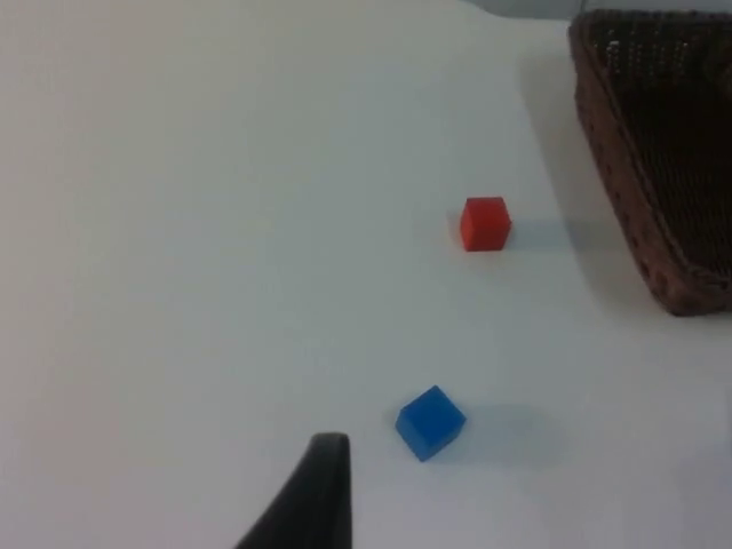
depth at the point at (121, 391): 438 millimetres.
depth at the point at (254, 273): 498 millimetres.
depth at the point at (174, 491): 406 millimetres.
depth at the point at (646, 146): 594 millimetres.
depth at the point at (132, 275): 489 millimetres.
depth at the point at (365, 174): 564 millimetres.
